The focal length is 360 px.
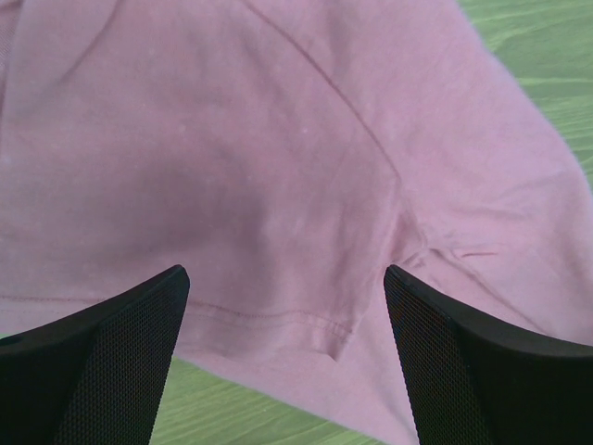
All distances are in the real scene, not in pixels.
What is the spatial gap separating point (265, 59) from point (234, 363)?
0.167 metres

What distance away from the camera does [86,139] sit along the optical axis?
0.499 feet

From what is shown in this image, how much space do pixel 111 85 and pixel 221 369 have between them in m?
0.159

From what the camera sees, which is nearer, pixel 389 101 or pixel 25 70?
pixel 25 70

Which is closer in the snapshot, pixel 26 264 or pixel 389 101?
pixel 26 264

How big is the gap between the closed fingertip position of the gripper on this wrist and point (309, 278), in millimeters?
67

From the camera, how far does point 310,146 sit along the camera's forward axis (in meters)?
0.189

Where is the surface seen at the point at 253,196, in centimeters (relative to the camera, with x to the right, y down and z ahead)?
(-2.3, -1.6, 18.6)

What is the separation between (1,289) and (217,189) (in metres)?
0.104

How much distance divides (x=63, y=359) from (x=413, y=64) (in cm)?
20.0

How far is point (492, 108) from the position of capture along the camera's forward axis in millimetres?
224

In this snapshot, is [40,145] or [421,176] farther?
[421,176]

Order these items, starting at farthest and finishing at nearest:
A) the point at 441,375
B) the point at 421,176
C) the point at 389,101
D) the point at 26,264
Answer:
the point at 421,176 → the point at 389,101 → the point at 26,264 → the point at 441,375

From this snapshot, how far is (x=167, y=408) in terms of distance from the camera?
8.17 inches

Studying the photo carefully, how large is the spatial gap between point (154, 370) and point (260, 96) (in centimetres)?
12.5

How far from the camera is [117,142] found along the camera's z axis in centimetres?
15.6

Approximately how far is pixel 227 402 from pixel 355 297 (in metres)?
0.102

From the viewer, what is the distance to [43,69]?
14.0 cm

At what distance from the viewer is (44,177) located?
0.151m

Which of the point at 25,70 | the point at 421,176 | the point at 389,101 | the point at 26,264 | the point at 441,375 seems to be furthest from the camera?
the point at 421,176

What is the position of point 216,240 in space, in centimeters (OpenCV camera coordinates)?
(-4.2, 0.7, 18.6)

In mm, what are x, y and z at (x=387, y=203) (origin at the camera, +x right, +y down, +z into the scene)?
(53, -14, 217)

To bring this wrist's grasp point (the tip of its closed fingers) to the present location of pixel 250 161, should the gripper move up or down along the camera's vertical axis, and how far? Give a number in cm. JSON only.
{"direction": "up", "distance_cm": 5.1}

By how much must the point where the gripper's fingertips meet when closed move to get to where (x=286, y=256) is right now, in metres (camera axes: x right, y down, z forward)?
(0.000, -0.002, 0.055)

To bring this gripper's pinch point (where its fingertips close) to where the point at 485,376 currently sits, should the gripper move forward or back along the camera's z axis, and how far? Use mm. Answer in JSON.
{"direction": "back", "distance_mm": 81}

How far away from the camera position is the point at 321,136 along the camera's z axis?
0.189 metres

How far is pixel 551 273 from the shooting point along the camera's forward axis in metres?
0.299
